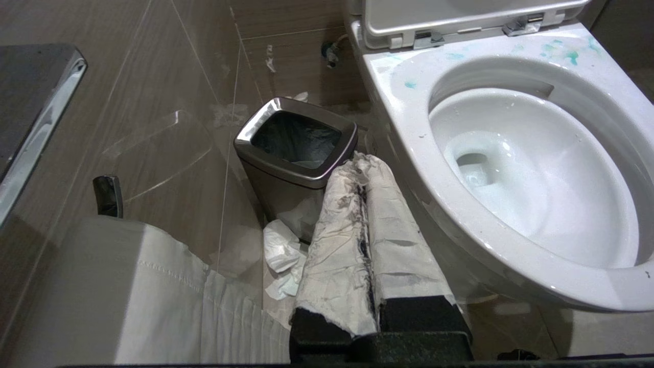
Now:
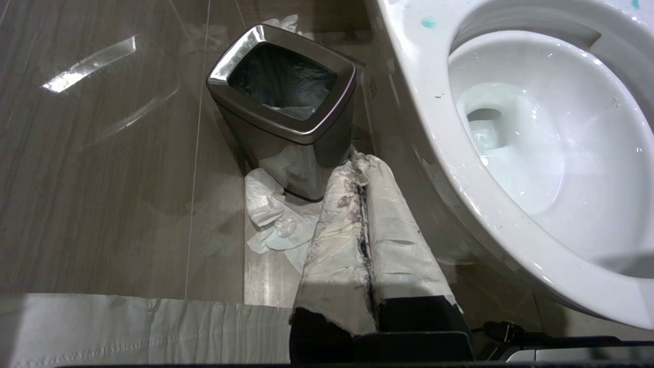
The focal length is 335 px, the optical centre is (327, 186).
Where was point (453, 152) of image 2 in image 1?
[437, 177]
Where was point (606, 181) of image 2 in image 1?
[582, 203]
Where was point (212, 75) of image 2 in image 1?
[238, 137]
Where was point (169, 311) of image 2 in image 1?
[216, 281]
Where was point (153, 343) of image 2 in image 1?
[206, 297]
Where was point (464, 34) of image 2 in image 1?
[442, 92]
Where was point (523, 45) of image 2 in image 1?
[493, 99]
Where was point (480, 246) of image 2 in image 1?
[469, 255]
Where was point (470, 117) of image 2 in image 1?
[459, 161]
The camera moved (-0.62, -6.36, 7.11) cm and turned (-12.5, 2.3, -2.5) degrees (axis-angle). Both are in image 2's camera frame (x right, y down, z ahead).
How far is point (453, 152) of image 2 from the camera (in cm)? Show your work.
In image 1: (437, 177)
Lens distortion: small
Corrected for the turn = (437, 177) rotated by (12.5, -2.3, 2.5) degrees = (427, 108)
Shift in y = 108 - 152 = -44 px
Pixels from centre = 108 - 186 = -78 px
Depth = (focal length × move down - pixels from centre × move ahead) / shift = (335 × (-6.36) - (-78) × 7.11) / (-44) = (-2130.6 - (-554.58)) / (-44) = -1576.02 / (-44) = 35.8 cm
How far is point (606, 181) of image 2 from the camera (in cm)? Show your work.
In image 1: (582, 203)
Lens distortion: small
Corrected for the turn = (582, 203) rotated by (12.5, -2.3, 2.5) degrees = (564, 141)
Shift in x = 564 - 606 = -42 px
Pixels from centre = 564 - 327 = 237 px
Depth = (focal length × move right - pixels from centre × move ahead) / shift = (335 × (-0.62) - 237 × 7.11) / (-42) = (-207.7 - 1685.07) / (-42) = -1892.77 / (-42) = 45.1 cm
